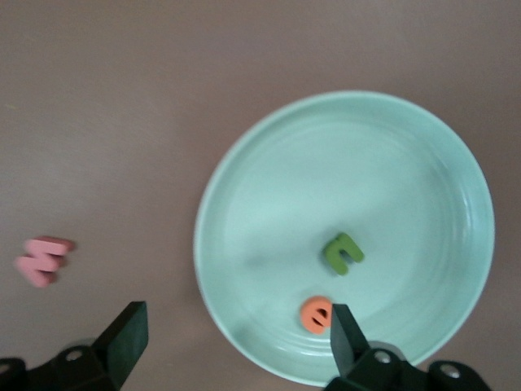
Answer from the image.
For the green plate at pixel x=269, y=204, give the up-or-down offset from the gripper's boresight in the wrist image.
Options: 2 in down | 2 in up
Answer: 2 in up
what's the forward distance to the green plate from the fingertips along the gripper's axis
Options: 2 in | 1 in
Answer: 2 in
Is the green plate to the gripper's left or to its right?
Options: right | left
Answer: right
